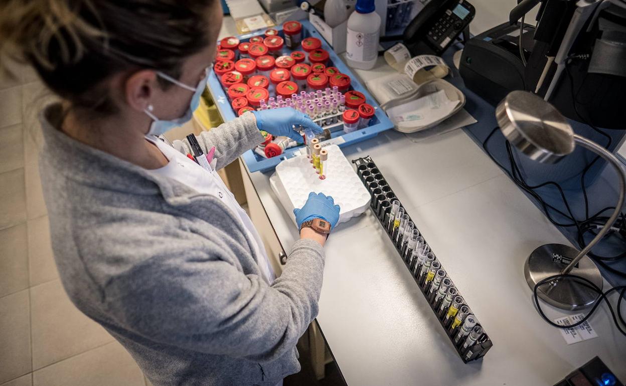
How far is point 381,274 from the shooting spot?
964 mm

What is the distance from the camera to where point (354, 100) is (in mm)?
1317

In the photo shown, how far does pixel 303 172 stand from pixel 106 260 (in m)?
0.68

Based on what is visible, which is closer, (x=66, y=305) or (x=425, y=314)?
(x=425, y=314)

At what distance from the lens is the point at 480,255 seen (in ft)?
3.23

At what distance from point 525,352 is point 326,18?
1.34m

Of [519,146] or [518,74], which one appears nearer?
[519,146]

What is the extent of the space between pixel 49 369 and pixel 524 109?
196 cm

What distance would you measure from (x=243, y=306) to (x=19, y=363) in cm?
161

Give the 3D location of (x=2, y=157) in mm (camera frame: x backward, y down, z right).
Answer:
(-2383, -228, -1977)

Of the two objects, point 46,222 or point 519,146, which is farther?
point 46,222

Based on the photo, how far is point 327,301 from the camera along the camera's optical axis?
36.1 inches

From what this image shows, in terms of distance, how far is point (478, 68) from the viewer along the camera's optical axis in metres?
1.25

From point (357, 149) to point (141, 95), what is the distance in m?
0.83

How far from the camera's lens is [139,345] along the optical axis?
2.39ft

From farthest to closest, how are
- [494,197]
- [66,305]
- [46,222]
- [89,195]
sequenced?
1. [46,222]
2. [66,305]
3. [494,197]
4. [89,195]

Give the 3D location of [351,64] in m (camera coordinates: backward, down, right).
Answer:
(-1.51, -0.52, 0.16)

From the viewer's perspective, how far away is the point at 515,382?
798mm

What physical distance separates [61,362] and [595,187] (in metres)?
2.11

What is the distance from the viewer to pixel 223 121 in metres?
1.43

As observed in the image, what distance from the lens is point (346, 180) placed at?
1.10 metres

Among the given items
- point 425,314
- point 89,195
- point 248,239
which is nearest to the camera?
point 89,195

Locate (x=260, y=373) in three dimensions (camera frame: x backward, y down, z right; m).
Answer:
(-0.86, 0.41, -0.12)
